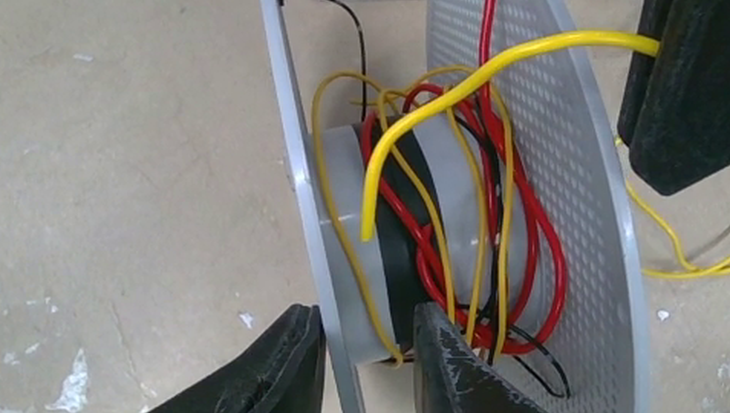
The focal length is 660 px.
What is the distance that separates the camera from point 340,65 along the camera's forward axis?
1.094 feet

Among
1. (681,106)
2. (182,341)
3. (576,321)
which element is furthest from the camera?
(182,341)

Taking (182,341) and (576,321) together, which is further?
(182,341)

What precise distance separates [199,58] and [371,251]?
0.628ft

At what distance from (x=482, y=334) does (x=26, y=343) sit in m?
0.231

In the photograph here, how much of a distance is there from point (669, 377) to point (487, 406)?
0.288 meters

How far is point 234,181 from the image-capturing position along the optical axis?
327 mm

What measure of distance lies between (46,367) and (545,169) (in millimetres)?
260

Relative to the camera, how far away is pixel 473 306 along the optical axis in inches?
7.41

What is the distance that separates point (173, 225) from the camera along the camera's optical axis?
1.064 feet

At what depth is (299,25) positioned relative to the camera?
334 millimetres

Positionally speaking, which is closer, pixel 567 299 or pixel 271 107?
pixel 567 299

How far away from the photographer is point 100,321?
1.049 ft

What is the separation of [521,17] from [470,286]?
0.247 feet

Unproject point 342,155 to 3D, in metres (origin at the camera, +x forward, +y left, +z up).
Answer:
(0.190, 0.006, 0.015)

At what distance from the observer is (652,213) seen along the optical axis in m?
0.329

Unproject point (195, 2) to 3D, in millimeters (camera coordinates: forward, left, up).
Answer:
(332, 84, 102)

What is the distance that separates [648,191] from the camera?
0.336m

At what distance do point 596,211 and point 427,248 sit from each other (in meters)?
0.051

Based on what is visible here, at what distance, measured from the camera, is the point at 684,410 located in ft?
1.076

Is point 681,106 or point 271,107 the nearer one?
point 681,106

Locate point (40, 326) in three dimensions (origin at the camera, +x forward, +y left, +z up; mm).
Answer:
(319, 153, -57)

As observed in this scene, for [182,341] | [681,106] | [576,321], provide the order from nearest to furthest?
[681,106]
[576,321]
[182,341]
